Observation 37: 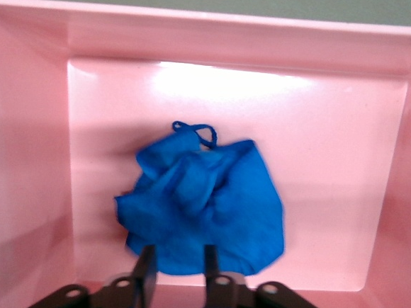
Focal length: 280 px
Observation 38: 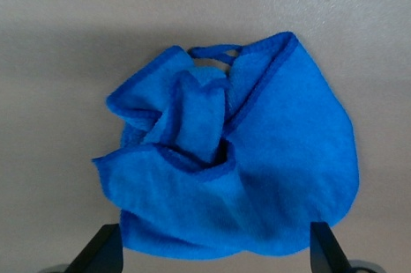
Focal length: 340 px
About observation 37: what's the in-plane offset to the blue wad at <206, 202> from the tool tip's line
Right 2.0 centimeters / up 1.5 centimeters
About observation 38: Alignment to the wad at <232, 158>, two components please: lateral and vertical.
Right 0.8 centimeters / up 3.3 centimeters
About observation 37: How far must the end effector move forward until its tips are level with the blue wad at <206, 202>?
About 7.6 centimeters
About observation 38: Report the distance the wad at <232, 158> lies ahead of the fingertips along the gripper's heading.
About 1.1 centimeters
